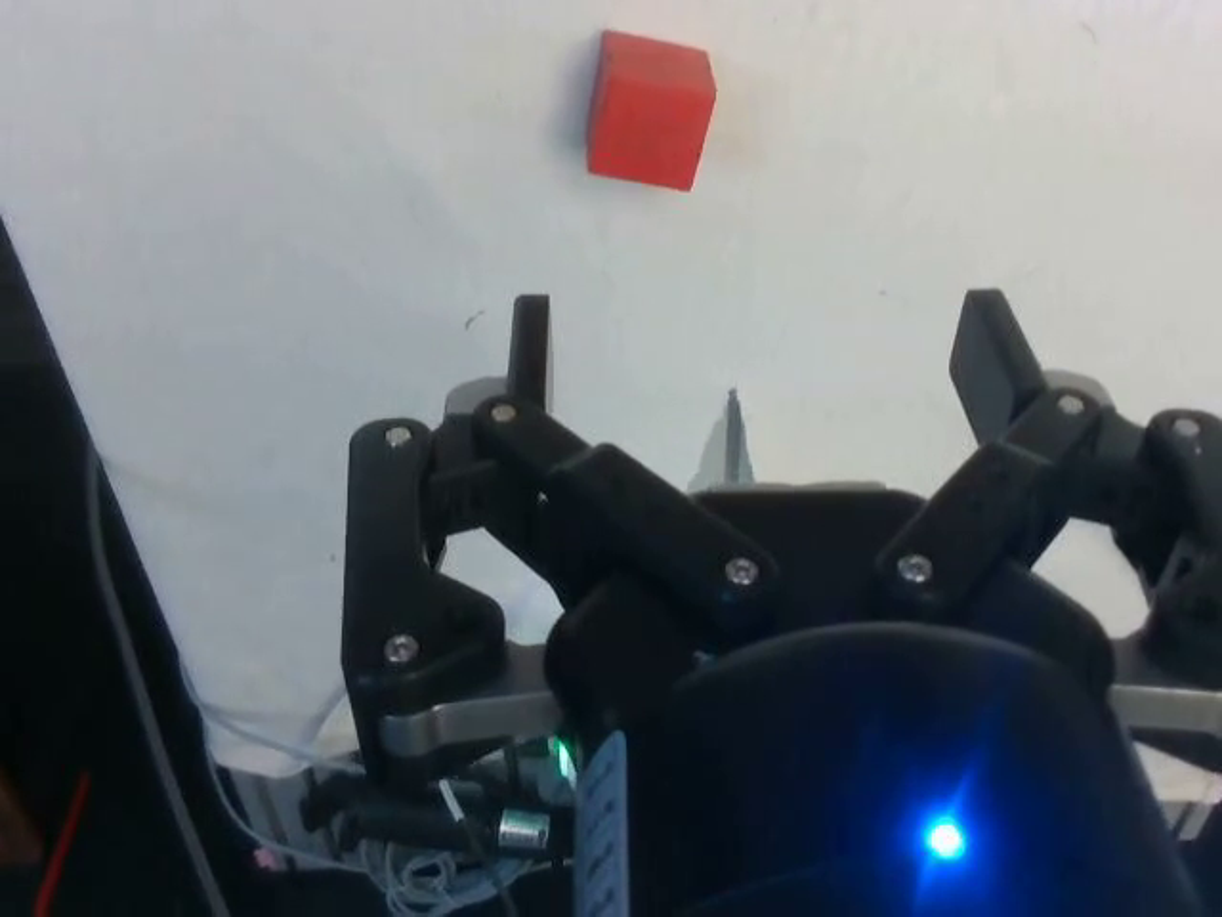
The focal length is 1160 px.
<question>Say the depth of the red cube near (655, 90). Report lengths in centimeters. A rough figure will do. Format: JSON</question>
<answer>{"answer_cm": 50}</answer>
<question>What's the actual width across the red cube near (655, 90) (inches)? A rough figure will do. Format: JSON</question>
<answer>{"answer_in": 2}</answer>
